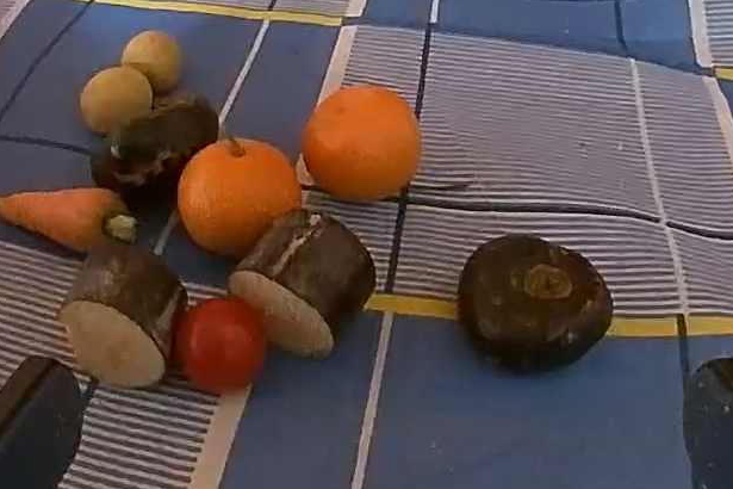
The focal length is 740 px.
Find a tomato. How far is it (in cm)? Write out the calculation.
Location: (221, 335)
Edge pixels: (174, 344), (266, 344)
Size in pixels = 266 - 174 = 92 px
Actual size ≈ 2.5 cm
Depth = focal length * actual size / size in pixels = 740 * 2.5 / 92 = 20.1 cm
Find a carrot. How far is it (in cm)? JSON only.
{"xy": [75, 217], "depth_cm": 22.1}
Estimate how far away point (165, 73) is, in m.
0.291
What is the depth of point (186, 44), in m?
0.327
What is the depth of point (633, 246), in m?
0.241
